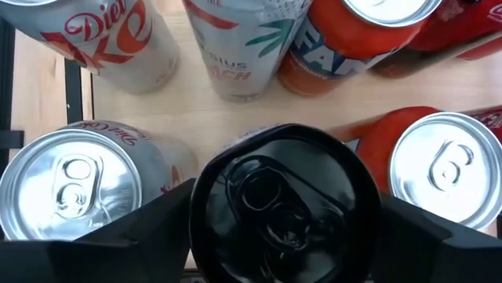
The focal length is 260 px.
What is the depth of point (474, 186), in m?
0.109
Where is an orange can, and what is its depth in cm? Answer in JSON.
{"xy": [354, 31], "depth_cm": 11.8}
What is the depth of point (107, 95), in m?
0.220
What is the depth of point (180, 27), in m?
0.227
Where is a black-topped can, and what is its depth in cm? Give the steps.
Pixel: (285, 205)
Edges: (190, 203), (380, 203)
Apparent span = 380 − 190 = 190 px
True span ≈ 6.2 cm
Depth = focal length × true span / apparent span = 260 × 6.2 / 190 = 8.5 cm
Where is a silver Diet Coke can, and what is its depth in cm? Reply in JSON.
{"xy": [108, 34], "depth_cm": 12.3}
